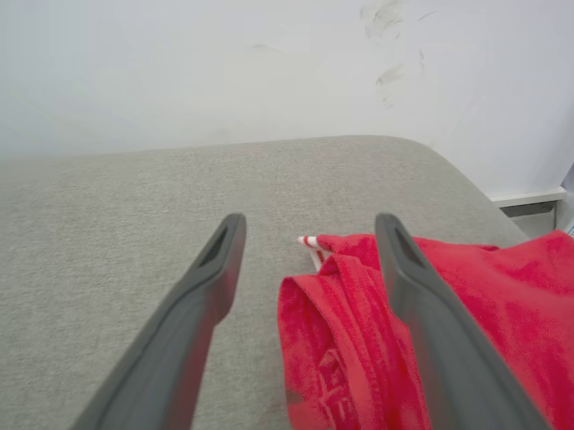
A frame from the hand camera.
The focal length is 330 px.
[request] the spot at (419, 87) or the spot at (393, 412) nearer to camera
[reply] The spot at (393, 412)
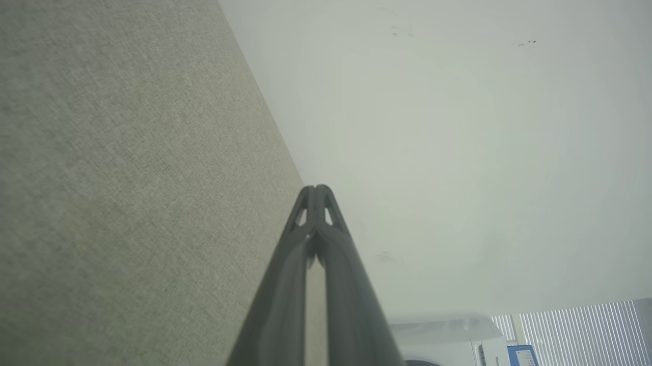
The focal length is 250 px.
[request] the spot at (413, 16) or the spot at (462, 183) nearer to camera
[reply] The spot at (413, 16)
